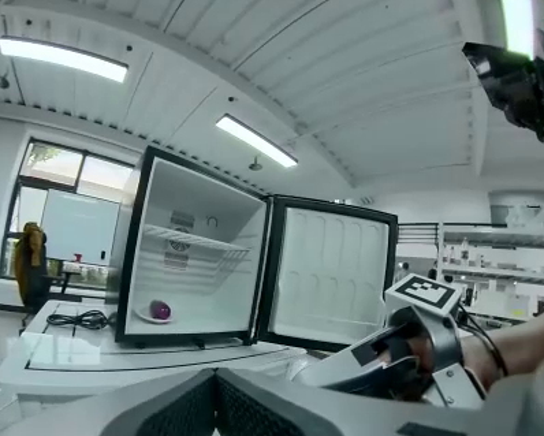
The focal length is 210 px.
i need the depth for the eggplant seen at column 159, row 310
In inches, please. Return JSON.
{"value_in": 16.1}
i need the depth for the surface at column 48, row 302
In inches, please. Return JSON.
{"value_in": 16.2}
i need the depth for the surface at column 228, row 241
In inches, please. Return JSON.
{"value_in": 29.9}
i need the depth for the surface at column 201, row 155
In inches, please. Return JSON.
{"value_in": 135.2}
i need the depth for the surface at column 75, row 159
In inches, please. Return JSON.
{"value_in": 92.1}
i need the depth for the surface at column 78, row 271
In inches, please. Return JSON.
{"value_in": 76.6}
